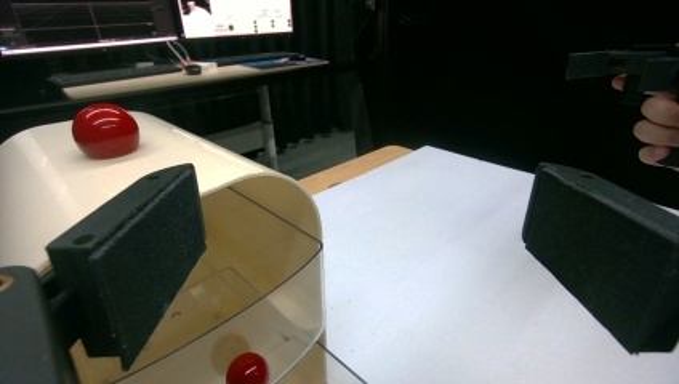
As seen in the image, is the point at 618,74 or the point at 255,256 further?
the point at 618,74

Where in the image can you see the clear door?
(241, 280)

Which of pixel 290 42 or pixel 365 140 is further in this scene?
pixel 290 42

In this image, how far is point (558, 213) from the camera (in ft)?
0.274

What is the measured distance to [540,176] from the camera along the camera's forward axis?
0.089 meters

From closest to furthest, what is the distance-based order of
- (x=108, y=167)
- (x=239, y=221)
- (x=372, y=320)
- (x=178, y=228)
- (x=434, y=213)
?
(x=178, y=228) < (x=108, y=167) < (x=239, y=221) < (x=372, y=320) < (x=434, y=213)

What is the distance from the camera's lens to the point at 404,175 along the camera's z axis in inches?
25.99

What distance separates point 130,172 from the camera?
0.133 meters

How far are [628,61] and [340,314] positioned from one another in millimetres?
376

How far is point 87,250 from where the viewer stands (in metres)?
0.054

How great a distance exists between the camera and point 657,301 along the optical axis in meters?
0.061

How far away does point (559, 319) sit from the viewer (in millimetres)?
333

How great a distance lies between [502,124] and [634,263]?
1.225 meters

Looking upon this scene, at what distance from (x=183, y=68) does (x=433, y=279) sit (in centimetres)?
141.8

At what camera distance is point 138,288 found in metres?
0.065

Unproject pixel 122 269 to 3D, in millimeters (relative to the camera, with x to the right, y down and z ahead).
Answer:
(-38, 14, 61)

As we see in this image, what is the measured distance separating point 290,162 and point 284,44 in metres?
0.815

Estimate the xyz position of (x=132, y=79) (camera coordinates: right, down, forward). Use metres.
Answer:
(-0.773, -0.422, 1.294)
